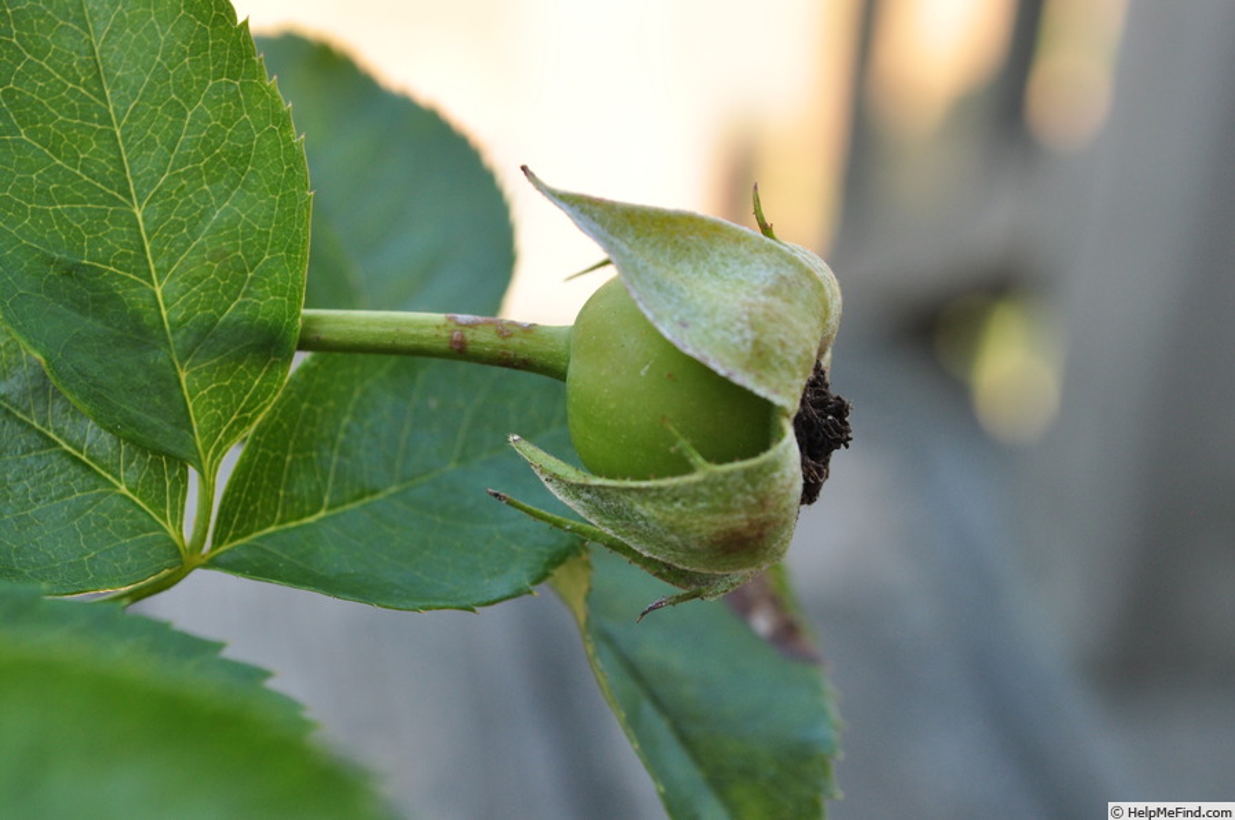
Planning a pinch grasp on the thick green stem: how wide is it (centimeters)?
~0.3 centimetres

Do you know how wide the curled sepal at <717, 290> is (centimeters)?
~0.8 centimetres

